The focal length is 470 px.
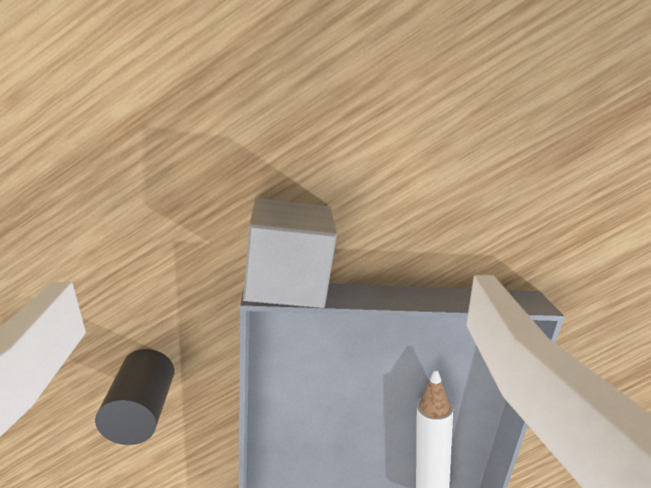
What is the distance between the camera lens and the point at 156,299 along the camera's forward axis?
22.2 cm

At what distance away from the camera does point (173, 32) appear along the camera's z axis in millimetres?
176

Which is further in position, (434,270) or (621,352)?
(621,352)

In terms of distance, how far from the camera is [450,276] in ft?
0.748

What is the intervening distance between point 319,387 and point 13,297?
15.3cm

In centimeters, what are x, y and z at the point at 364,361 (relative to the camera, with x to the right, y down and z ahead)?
(2.0, 6.0, 24.1)

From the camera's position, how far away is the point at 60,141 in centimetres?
19.0

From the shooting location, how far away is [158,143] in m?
0.193

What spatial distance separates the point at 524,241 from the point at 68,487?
283mm

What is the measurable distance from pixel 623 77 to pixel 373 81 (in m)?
0.105

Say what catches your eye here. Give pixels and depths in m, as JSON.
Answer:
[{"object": "cylinder", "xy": [136, 398], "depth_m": 0.203}, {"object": "tray", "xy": [371, 389], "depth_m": 0.249}, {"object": "marker", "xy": [433, 436], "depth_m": 0.241}, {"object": "cube", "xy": [289, 253], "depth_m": 0.180}]

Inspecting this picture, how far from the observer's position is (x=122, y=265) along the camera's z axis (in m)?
0.214

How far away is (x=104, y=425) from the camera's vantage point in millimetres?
205

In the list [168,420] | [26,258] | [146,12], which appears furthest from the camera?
[168,420]

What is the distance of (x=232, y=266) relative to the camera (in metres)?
0.218

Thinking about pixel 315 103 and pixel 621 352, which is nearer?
pixel 315 103

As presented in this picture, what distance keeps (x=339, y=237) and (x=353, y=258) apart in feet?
0.042

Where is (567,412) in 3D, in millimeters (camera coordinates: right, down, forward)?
(43, 30, 83)
